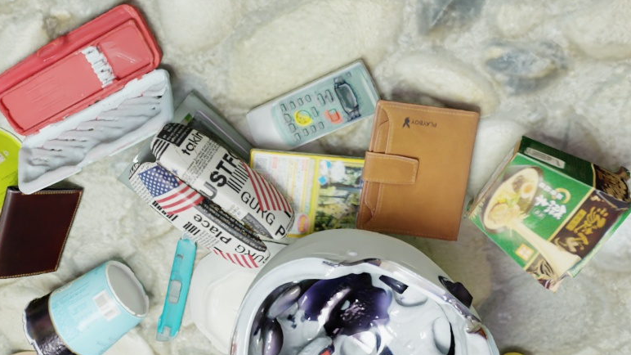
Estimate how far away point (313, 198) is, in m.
0.759
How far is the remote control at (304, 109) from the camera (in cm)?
77.0
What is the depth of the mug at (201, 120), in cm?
80.1
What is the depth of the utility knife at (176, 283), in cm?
88.9
